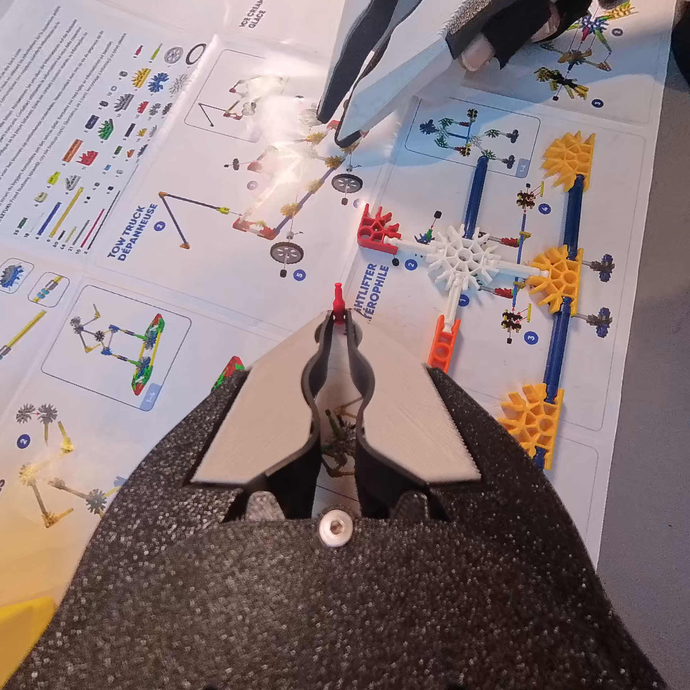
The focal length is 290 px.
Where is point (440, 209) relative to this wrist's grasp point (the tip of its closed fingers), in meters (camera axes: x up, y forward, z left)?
(0.064, 0.015, -0.055)

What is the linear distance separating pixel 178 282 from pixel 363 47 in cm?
15.7

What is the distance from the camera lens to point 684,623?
0.386ft

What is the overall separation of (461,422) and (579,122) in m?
0.22

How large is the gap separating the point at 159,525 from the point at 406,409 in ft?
0.20

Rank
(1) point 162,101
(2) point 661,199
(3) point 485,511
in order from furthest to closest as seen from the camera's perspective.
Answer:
1. (1) point 162,101
2. (2) point 661,199
3. (3) point 485,511

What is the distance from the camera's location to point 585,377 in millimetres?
142

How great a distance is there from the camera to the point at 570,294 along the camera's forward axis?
0.15 metres

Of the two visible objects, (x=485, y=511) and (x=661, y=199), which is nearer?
(x=485, y=511)

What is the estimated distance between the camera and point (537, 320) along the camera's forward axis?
5.91 inches

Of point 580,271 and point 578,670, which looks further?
point 580,271

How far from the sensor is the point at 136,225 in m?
0.17

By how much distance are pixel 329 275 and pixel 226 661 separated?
0.15 m

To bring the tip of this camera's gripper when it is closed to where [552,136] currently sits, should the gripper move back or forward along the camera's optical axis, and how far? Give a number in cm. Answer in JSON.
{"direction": "forward", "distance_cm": 2.2}

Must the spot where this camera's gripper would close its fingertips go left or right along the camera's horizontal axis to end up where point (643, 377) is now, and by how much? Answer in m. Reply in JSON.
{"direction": "right", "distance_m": 0.145}

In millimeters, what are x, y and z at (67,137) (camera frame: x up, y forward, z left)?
(135, 189, 181)

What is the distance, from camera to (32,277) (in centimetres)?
16.6

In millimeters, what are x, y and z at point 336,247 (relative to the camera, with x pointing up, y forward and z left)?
(55, 164, 5)

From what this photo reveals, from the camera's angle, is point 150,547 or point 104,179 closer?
point 150,547

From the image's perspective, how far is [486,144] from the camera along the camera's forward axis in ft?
0.58

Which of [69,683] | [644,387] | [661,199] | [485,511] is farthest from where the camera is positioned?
[661,199]

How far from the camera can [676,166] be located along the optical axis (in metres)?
0.17

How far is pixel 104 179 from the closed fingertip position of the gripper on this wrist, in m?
0.18

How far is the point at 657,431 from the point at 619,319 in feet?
0.18

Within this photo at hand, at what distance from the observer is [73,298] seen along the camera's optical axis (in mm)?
162

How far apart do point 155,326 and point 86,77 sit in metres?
0.20

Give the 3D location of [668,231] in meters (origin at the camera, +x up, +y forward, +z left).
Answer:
(0.062, 0.158, -0.176)
